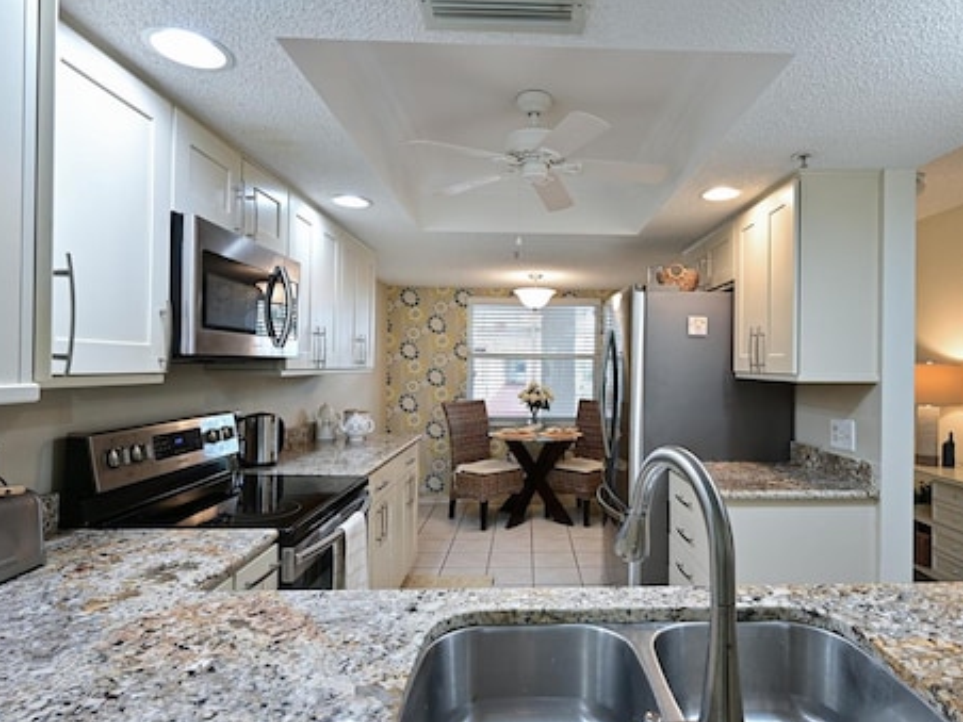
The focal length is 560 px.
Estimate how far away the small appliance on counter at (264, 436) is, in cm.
268.4
